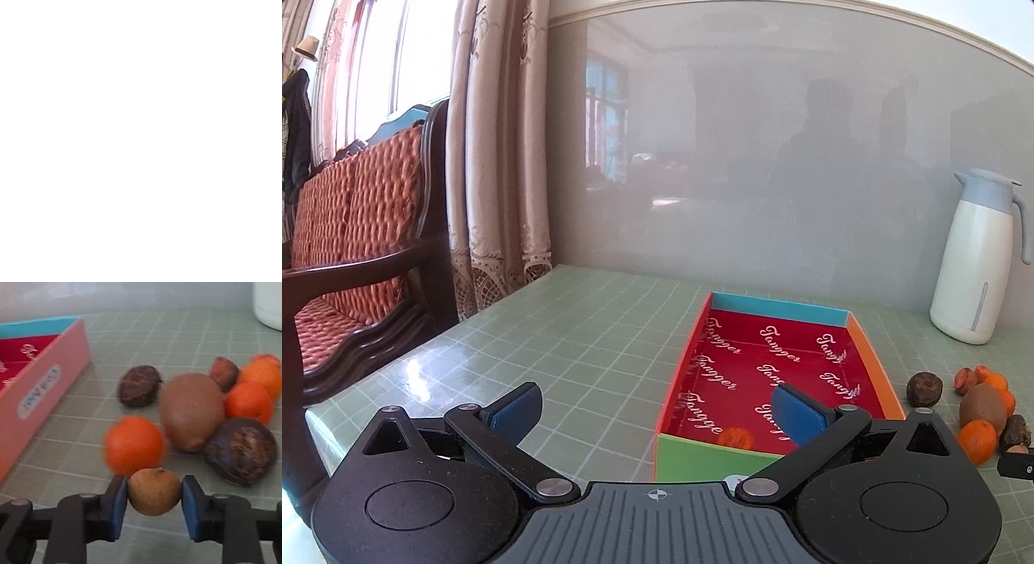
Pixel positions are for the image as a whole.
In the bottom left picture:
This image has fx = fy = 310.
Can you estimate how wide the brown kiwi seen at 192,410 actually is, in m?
0.05 m.

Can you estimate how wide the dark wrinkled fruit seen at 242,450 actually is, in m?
0.04 m.

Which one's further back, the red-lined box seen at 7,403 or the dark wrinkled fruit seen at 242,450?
The red-lined box.

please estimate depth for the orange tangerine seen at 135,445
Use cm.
18 cm.

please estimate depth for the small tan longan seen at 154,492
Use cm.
12 cm.

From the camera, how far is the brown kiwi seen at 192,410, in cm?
21 cm.

